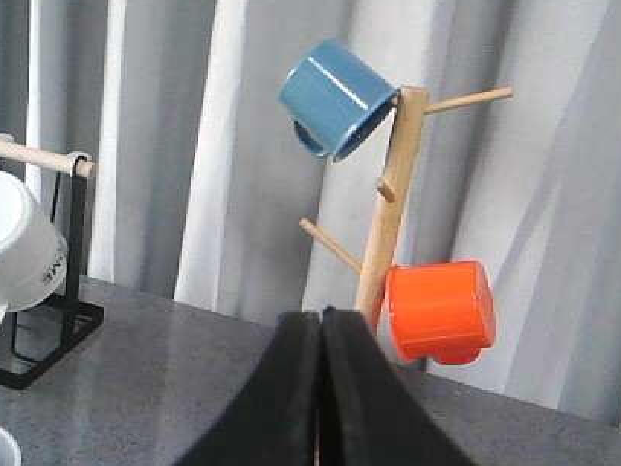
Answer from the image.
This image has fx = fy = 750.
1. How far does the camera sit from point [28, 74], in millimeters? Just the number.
763
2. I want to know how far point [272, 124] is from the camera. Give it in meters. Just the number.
0.732
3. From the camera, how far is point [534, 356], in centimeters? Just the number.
70.6
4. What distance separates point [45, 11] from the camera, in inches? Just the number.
28.3
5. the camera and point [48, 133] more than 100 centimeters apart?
No
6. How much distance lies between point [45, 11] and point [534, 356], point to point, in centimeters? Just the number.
56.7
